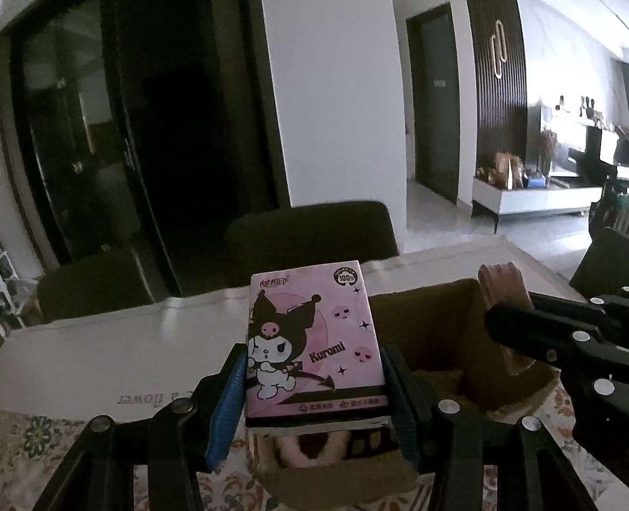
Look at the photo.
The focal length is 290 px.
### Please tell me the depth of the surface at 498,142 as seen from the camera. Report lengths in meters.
The camera is separated from the surface at 498,142 by 2.153 meters.

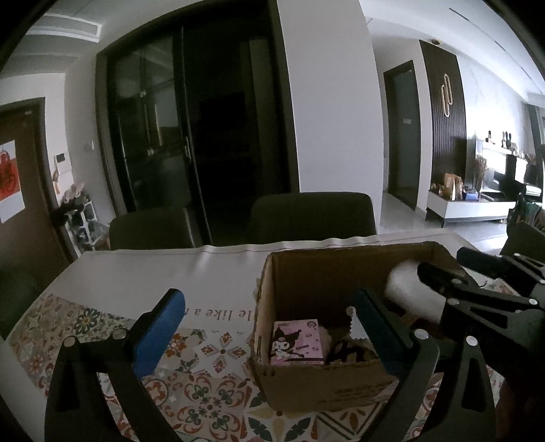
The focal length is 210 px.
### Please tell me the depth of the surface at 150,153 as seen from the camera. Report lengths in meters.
The camera is separated from the surface at 150,153 by 1.372 meters.

